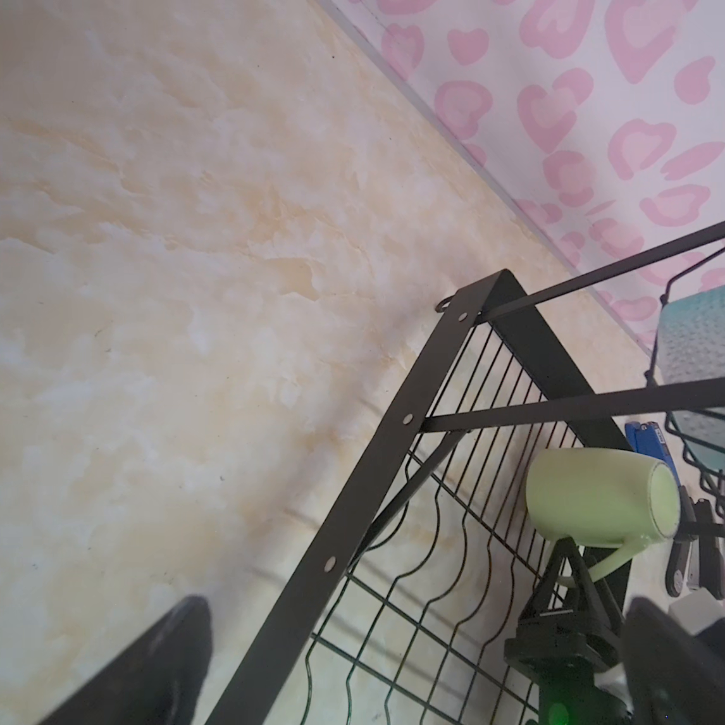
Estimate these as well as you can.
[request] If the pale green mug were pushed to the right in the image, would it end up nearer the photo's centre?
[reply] no
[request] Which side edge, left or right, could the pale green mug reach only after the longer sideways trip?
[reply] left
